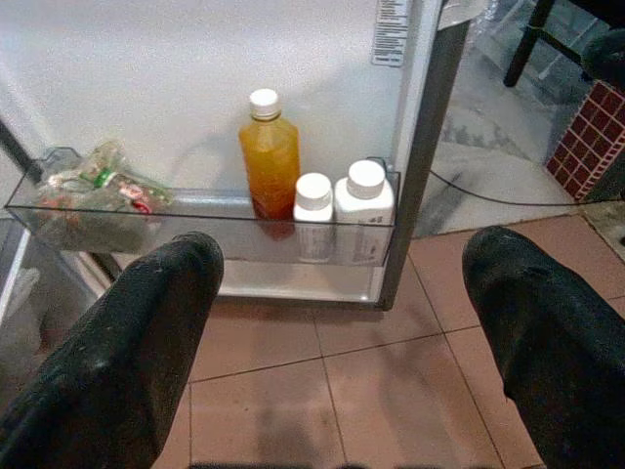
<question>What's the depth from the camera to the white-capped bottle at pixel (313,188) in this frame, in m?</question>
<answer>roughly 0.447 m</answer>
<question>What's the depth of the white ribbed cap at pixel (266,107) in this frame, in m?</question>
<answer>roughly 0.410 m</answer>
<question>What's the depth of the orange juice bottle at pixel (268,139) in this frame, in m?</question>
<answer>roughly 0.429 m</answer>
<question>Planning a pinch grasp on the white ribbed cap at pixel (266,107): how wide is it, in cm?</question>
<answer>roughly 3.1 cm</answer>
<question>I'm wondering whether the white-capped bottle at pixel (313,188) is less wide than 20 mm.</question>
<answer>no</answer>
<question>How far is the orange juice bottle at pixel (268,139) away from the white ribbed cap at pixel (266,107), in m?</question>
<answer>roughly 0.034 m</answer>
